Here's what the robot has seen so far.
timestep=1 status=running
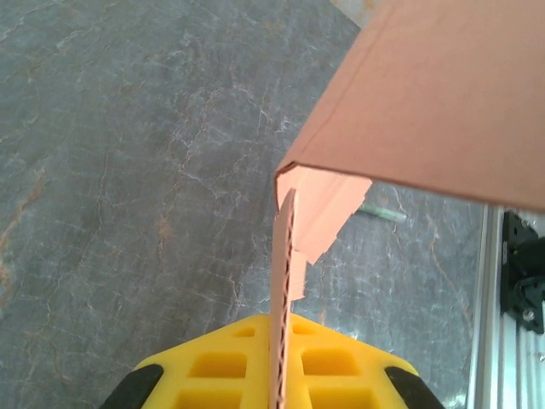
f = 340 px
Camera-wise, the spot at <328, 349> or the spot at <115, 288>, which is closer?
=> spot at <328, 349>
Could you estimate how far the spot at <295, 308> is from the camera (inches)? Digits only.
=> 12.2
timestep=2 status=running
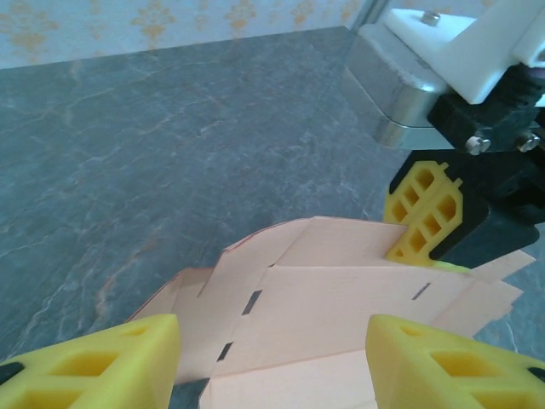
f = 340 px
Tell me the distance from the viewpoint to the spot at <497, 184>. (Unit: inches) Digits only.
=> 5.1
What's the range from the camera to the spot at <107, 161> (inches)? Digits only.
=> 12.8
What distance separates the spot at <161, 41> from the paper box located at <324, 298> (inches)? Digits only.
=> 16.3
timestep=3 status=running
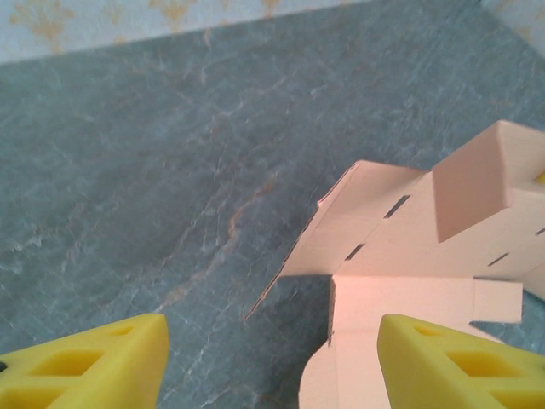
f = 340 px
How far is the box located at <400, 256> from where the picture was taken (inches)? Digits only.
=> 9.5
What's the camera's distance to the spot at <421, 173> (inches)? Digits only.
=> 6.5
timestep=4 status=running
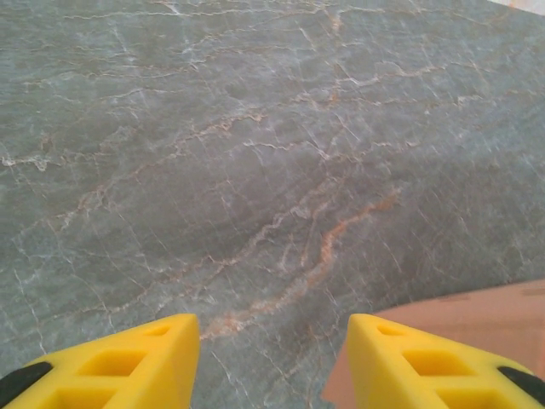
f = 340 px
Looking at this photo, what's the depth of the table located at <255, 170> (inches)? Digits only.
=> 8.2
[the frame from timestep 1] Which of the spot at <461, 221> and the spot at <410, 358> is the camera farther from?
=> spot at <461, 221>
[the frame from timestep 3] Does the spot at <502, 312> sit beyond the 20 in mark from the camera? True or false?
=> false
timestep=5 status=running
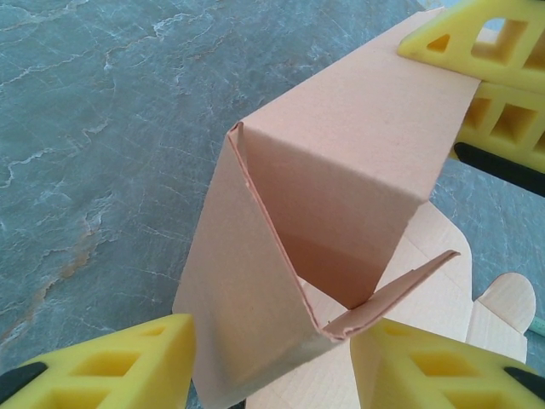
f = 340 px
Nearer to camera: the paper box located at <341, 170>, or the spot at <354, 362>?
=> paper box located at <341, 170>
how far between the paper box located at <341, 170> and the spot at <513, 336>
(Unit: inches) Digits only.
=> 10.1
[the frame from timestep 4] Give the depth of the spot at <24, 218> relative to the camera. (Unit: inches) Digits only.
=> 6.1
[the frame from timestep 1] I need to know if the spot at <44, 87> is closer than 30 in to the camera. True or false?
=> true
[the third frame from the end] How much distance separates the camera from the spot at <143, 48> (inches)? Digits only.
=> 16.0
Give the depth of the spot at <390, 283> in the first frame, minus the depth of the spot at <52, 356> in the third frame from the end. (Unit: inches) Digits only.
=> 12.1
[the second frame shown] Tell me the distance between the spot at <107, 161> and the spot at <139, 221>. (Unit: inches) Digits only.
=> 2.9
